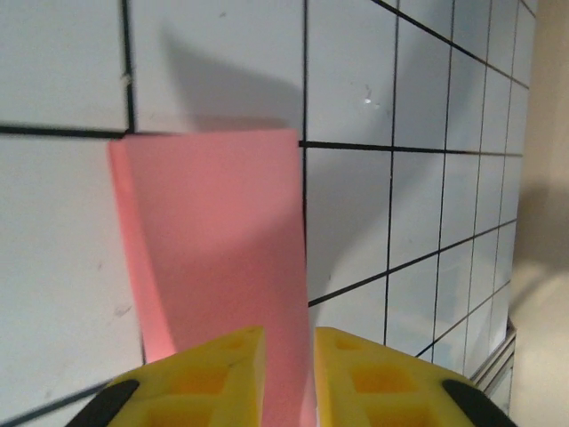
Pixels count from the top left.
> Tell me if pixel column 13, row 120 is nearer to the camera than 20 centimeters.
yes
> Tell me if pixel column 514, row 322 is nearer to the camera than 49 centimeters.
no
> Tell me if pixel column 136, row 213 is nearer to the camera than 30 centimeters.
yes
